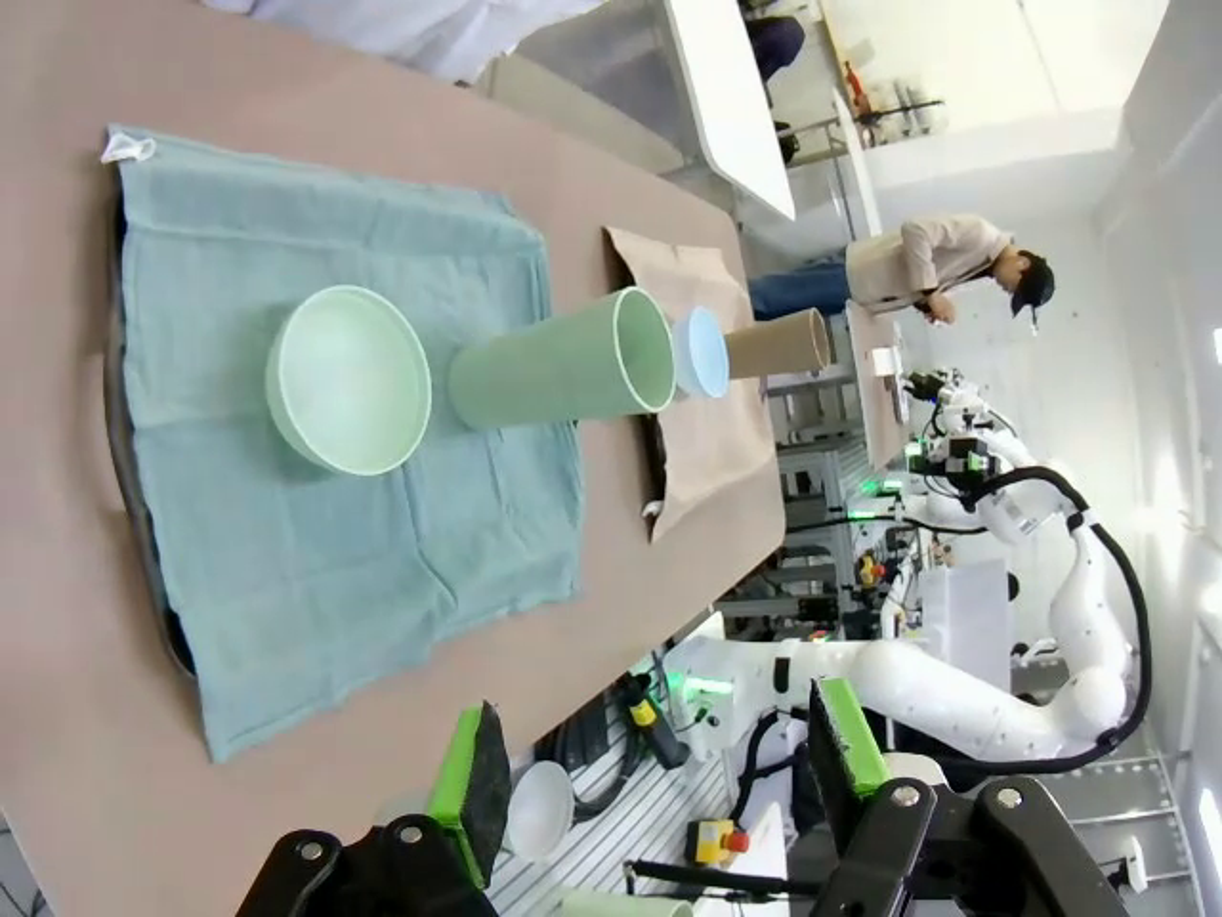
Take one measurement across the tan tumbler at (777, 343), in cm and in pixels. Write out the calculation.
Actual span: about 7.2 cm
Endpoints: (775, 319), (781, 371)
Span in the image = sqrt((781 - 775)^2 + (371 - 319)^2) = 52 px
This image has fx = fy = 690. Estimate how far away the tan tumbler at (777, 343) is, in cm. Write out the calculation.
Distance from the camera = focal length * actual span / span in the image = 690 * 7.2 / 52 = 95.5 cm
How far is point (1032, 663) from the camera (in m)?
3.131
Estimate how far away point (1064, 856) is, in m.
0.071
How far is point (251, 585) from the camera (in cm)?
36.3
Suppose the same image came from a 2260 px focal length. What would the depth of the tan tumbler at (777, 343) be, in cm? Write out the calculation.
Distance from the camera = focal length * actual span / span in the image = 2260 * 7.2 / 52 = 312.9 cm
